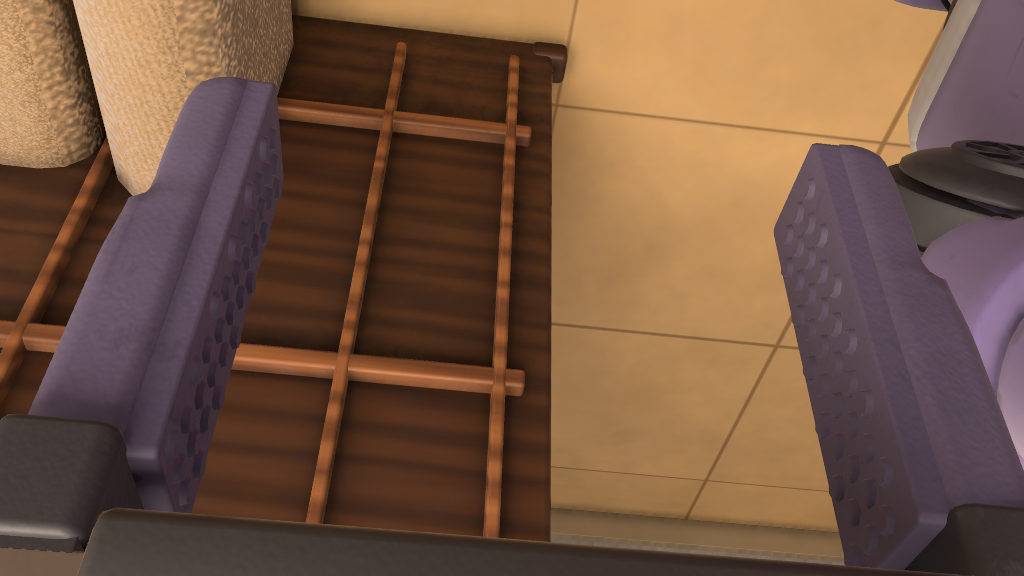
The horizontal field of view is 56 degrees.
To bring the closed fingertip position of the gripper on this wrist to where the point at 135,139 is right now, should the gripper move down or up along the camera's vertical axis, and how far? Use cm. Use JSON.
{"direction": "up", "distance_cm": 16.4}

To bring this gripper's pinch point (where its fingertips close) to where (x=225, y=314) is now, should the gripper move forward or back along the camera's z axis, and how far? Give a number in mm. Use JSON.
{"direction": "back", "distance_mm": 24}

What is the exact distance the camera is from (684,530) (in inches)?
108.89

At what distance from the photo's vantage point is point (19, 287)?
3.722 feet

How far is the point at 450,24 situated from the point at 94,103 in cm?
57.9

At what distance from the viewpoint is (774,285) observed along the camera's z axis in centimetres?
203.1

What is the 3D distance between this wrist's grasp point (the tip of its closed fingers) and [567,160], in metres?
1.679

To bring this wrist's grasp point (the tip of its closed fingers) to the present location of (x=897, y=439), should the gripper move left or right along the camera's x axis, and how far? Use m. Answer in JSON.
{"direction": "right", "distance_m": 0.034}

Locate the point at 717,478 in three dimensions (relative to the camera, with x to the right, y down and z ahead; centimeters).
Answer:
(56.2, 52.1, 261.8)

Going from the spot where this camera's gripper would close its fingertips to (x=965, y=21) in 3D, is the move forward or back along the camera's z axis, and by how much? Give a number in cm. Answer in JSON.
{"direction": "forward", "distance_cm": 38.5}

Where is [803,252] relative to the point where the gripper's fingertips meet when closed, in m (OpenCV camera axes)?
(0.034, 0.013, -0.005)

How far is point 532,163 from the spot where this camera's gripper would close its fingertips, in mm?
1275

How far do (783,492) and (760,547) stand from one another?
20.6 centimetres

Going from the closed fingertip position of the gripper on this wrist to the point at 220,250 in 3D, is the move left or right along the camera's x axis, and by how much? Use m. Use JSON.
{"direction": "left", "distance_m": 0.034}

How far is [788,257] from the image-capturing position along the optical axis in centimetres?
13.0

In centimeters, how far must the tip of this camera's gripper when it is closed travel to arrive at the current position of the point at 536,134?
132.6

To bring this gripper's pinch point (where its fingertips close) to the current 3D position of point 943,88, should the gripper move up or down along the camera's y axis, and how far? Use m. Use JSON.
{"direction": "up", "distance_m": 0.094}

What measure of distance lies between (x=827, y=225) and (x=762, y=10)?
1537 mm

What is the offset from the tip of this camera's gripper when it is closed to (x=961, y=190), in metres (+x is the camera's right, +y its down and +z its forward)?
(0.143, -0.015, 0.183)

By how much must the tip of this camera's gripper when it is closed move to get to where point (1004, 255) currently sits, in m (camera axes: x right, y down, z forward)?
(0.143, 0.008, 0.157)
